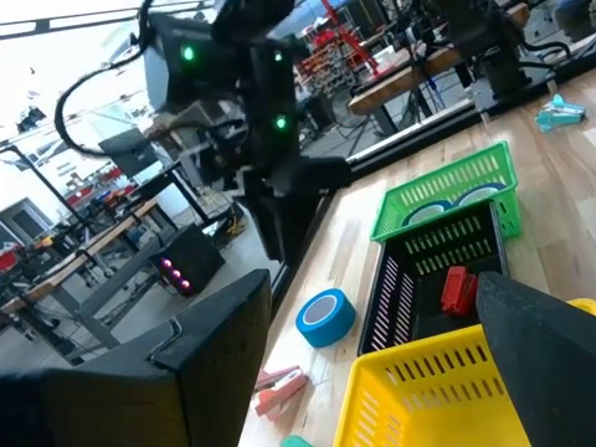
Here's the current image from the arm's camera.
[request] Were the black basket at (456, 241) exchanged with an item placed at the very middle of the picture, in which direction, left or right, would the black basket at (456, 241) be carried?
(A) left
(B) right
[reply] (A)
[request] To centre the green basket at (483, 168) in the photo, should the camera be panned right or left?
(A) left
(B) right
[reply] (B)
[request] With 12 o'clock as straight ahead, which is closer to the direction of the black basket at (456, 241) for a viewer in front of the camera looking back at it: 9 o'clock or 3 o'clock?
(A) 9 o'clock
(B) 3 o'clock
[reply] (A)
